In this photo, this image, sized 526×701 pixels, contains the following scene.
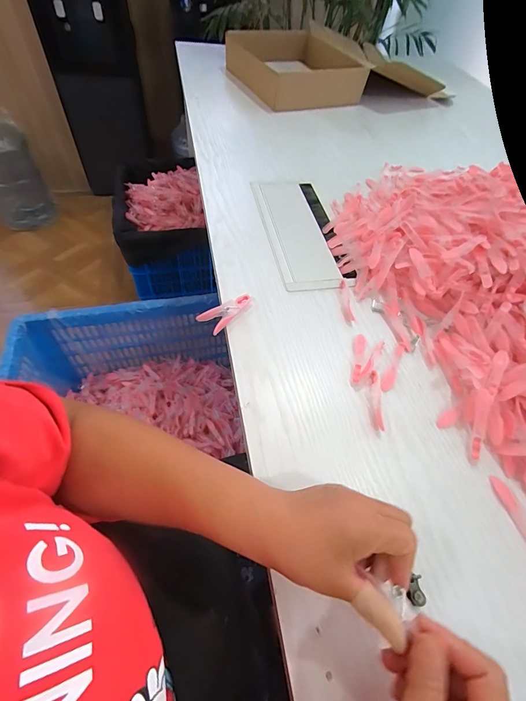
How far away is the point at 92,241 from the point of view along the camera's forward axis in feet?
5.102

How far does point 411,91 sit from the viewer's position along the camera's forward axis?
2.998ft

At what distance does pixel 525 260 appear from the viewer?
1.430 feet

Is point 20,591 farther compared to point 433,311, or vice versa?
point 433,311

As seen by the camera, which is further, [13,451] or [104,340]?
[104,340]

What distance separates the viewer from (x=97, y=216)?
166.8 centimetres

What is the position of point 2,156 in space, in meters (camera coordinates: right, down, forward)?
(-1.060, -0.792, 1.381)

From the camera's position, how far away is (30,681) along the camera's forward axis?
167 mm

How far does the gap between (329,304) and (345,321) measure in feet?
0.118

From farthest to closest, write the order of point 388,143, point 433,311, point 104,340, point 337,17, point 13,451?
point 337,17 > point 104,340 > point 388,143 > point 433,311 > point 13,451

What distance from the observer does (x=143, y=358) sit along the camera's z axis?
1.030 m

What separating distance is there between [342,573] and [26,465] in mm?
224

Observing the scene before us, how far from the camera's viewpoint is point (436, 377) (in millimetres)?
417

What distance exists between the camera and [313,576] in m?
0.237

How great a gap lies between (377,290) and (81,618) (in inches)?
18.07

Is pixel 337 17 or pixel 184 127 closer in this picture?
pixel 337 17

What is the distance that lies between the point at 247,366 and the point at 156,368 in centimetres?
66.7

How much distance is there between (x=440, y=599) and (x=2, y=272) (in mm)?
1815

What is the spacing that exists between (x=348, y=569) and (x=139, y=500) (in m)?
0.166

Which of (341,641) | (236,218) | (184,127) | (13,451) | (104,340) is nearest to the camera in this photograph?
(13,451)

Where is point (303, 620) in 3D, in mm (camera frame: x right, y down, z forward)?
(33, 217, 272)

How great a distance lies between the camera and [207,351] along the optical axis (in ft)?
3.504

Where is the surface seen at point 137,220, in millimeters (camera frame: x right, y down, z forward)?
(-433, -449, 1168)
